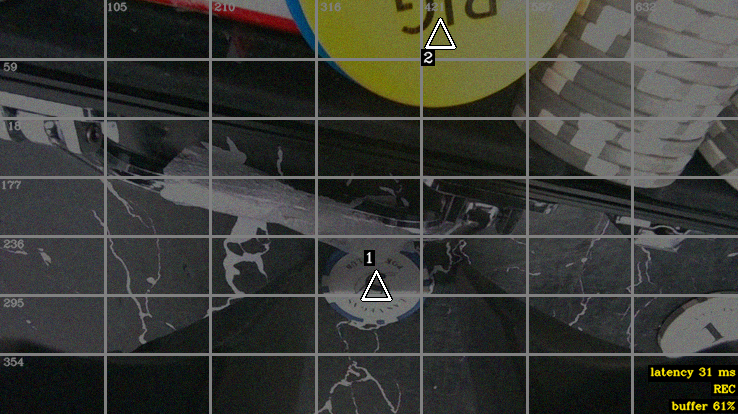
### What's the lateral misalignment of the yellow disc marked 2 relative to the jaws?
0.011 meters right.

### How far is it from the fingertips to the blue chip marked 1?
0.006 meters.

